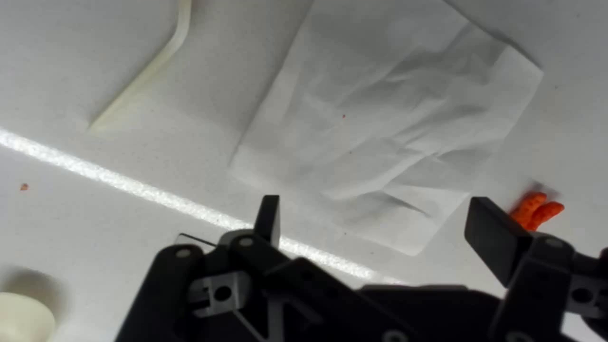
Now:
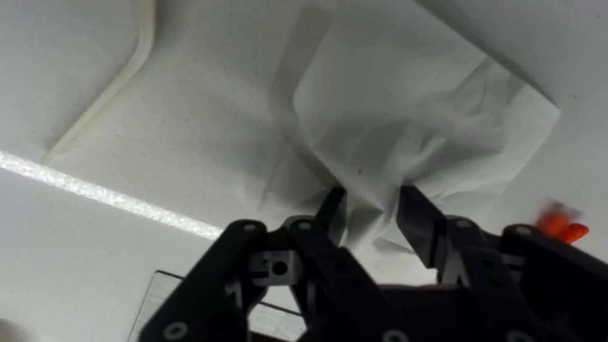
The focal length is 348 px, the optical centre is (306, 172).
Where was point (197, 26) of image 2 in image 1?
[227, 15]
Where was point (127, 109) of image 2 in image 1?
[162, 87]
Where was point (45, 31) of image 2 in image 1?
[94, 15]
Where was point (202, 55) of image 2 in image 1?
[230, 41]
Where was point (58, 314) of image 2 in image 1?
[92, 271]
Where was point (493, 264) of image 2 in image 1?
on the gripper
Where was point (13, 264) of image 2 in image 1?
[54, 224]
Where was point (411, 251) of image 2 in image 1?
moved
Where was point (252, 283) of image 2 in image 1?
on the gripper
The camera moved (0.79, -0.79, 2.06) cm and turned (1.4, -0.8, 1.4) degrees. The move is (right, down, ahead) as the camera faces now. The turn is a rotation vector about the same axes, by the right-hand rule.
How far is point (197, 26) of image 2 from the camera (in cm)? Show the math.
Same point in image 1: (227, 15)
Lens distortion: small
Corrected for the turn = (227, 15) rotated by (-1.4, 0.8, -1.4) degrees = (229, 27)
Parallax in x = 229 - 197 = 32 px
Pixels from centre = 229 - 306 = -77 px
Depth = (focal length * move right - pixels from centre * move ahead) / parallax = (348 * 0.79 - (-77) * 2.06) / 32 = (274.92 - (-158.62)) / 32 = 433.54 / 32 = 13.5 cm
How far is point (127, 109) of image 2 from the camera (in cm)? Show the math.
Same point in image 1: (162, 87)
Lens distortion: small
Corrected for the turn = (162, 87) rotated by (-1.4, 0.8, -1.4) degrees = (167, 100)
Parallax in x = 167 - 127 = 40 px
Pixels from centre = 167 - 306 = -139 px
Depth = (focal length * move right - pixels from centre * move ahead) / parallax = (348 * 0.79 - (-139) * 2.06) / 40 = (274.92 - (-286.34)) / 40 = 561.26 / 40 = 14.0 cm
